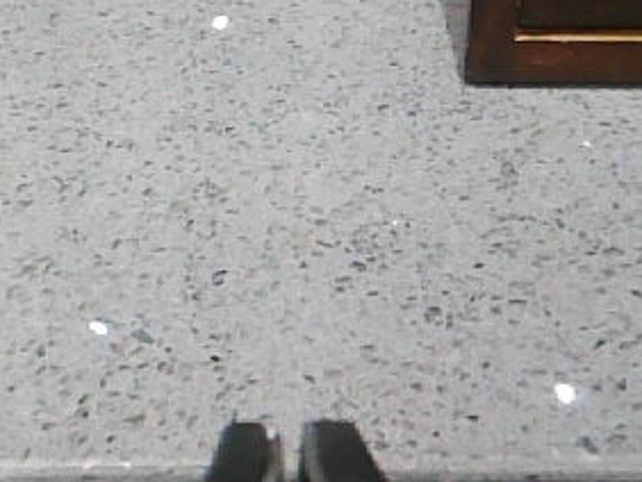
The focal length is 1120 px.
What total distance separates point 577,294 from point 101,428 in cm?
9.4

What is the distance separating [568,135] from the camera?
26.4 cm

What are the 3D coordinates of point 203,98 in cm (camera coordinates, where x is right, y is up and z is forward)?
(-2.9, 3.6, 27.9)

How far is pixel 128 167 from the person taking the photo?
254 millimetres

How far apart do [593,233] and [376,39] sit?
0.097 meters

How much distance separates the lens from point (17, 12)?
1.040ft

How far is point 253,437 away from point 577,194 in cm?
15.2

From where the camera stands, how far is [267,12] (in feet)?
1.042

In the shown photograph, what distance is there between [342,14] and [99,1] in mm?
72

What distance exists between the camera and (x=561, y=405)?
19.6cm

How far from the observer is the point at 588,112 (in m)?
0.272

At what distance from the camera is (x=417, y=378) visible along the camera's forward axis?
0.201 meters

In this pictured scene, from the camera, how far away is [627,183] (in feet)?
0.818

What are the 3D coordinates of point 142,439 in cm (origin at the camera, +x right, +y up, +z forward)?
(-3.0, -3.3, 19.0)

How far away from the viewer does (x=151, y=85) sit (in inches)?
11.17

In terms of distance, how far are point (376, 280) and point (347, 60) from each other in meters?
0.092

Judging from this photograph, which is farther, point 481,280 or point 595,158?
point 595,158

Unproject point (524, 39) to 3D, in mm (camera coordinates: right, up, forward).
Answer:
(49, 49, 272)

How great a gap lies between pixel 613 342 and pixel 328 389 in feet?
0.176
